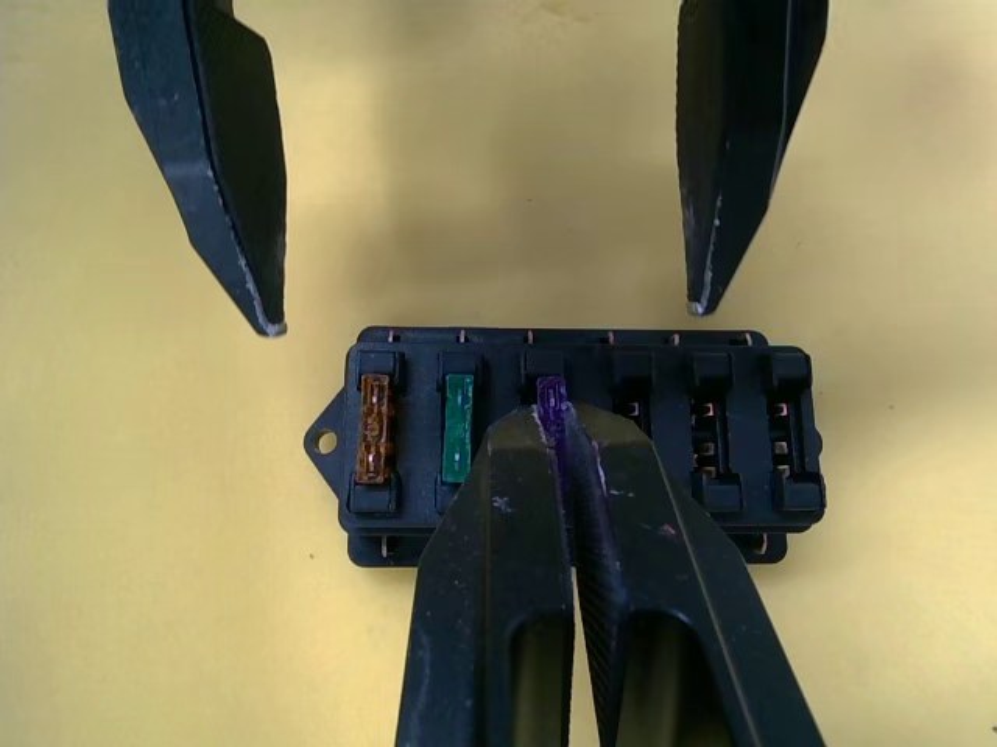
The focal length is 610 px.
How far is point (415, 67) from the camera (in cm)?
14.9
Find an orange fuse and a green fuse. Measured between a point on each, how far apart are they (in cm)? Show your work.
Orange fuse: pixel (376, 428), depth ≈ 11.3 cm
Green fuse: pixel (455, 428), depth ≈ 11.3 cm
Gap across the image ≈ 1.5 cm
Depth gap = 11.3 - 11.3 = 0.0 cm
Total distance = √(gap across the image² + depth gap²) = √(1.5² + 0.0²) = 1.5 cm
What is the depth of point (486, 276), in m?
0.140
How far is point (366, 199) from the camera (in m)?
0.141
